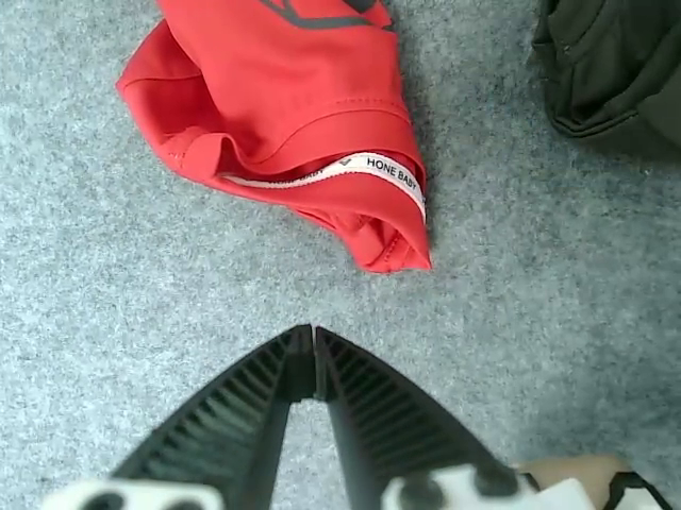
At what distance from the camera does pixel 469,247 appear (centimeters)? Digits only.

24.1

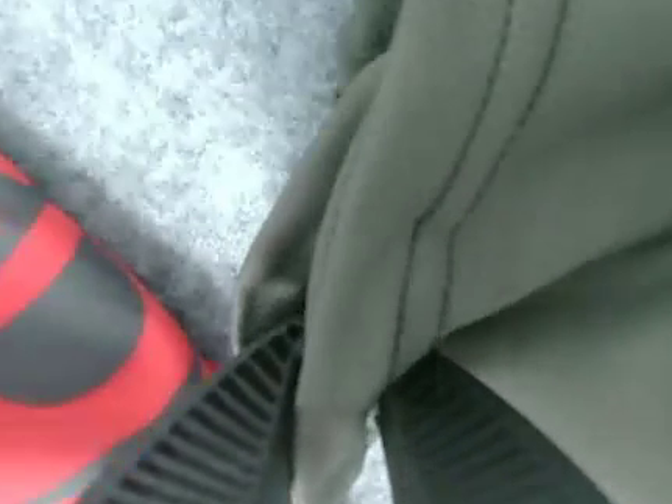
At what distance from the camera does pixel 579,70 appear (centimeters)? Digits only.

12.2

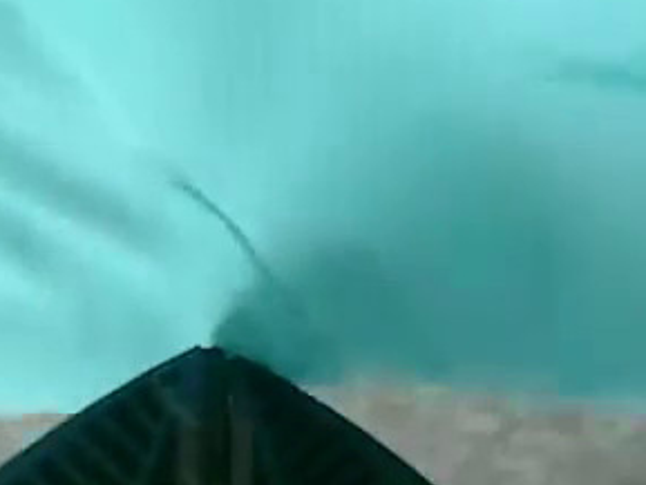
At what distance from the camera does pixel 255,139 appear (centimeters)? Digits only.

10.7

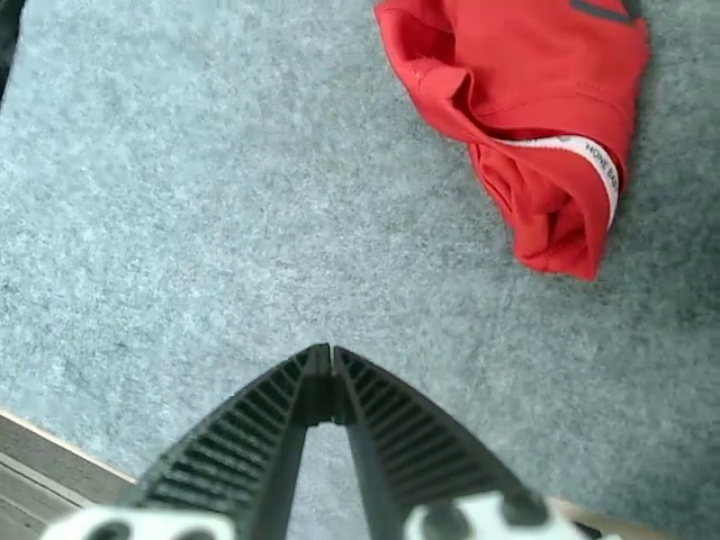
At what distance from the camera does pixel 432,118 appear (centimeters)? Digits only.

22.4

